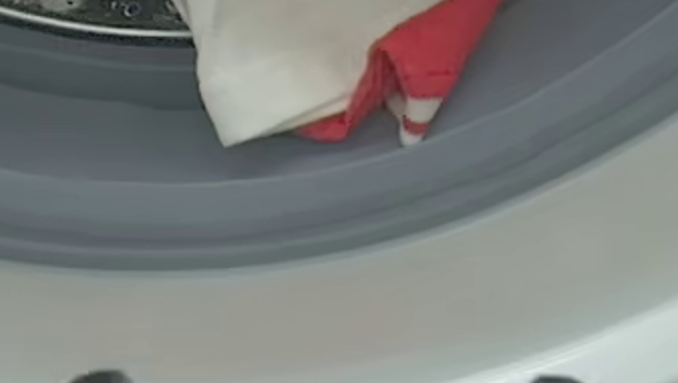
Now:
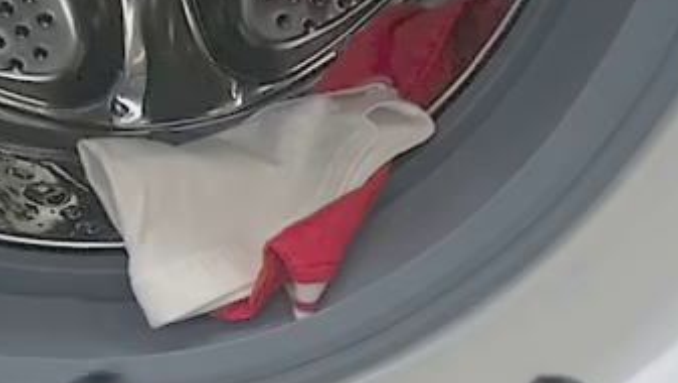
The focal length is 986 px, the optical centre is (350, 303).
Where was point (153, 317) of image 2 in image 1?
[225, 133]
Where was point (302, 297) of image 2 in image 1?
[413, 115]
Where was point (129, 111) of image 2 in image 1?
out of view
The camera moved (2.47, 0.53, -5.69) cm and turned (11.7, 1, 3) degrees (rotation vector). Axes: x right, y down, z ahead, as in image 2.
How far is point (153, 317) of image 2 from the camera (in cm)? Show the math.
Match in image 1: (225, 133)
Lens distortion: small
Corrected for the turn = (225, 133) rotated by (-11.7, -1, -3) degrees = (206, 343)
Shift in x = 206 - 153 = 53 px
Pixels from centre = 206 - 350 = -144 px
Depth = (focal length × move right - pixels from centre × move ahead) / shift = (986 × 2.47 - (-144) × (-5.69)) / 53 = (2435.42 - 819.36) / 53 = 1616.06 / 53 = 30.5 cm
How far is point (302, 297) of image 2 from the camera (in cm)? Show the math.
Match in image 1: (413, 115)
Lens distortion: small
Corrected for the turn = (413, 115) rotated by (-11.7, -1, -3) degrees = (390, 316)
Shift in x = 390 - 302 = 88 px
Pixels from centre = 390 - 350 = 40 px
Depth = (focal length × move right - pixels from centre × move ahead) / shift = (986 × 2.47 - 40 × (-5.69)) / 88 = (2435.42 - (-227.6)) / 88 = 2663.02 / 88 = 30.3 cm
